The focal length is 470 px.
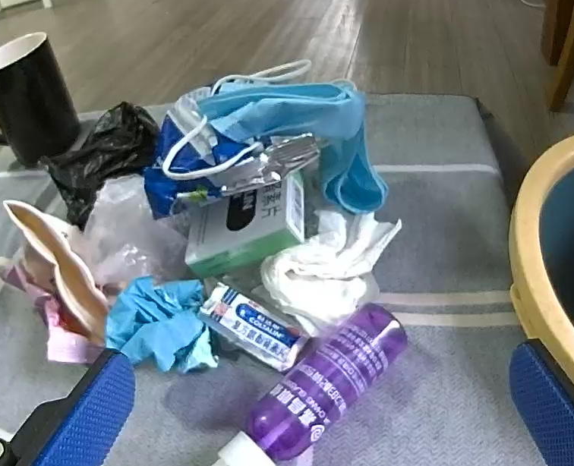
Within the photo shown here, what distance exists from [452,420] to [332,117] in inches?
6.36

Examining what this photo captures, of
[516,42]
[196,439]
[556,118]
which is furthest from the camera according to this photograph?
[516,42]

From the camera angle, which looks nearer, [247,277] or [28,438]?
[28,438]

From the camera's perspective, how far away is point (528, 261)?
22.1cm

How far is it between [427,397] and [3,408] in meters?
0.250

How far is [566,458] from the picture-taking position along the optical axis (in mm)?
71

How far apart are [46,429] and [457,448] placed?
18.4 centimetres

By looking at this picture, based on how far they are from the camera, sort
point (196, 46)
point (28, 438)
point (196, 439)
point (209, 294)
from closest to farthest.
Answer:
point (28, 438) → point (196, 439) → point (209, 294) → point (196, 46)

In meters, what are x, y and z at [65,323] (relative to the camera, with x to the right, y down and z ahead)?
(-0.129, 0.053, 0.248)

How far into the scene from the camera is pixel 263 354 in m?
0.241

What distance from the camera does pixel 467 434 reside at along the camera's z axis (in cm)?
19.7

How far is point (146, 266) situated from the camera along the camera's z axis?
0.279 metres

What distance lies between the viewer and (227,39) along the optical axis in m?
1.162

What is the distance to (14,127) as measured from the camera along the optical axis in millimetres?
385

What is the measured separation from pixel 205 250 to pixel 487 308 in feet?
0.541

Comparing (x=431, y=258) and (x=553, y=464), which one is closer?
(x=553, y=464)

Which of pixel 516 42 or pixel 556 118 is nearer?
pixel 556 118

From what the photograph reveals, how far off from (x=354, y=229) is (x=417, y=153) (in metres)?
0.109

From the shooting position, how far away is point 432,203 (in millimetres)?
308

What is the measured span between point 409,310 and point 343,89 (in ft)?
0.410

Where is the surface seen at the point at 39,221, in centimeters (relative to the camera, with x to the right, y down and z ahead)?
(-13.9, -0.5, 23.6)

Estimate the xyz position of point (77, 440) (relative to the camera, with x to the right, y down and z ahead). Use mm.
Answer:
(-42, 41, 81)

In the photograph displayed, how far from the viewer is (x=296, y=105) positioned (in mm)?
228
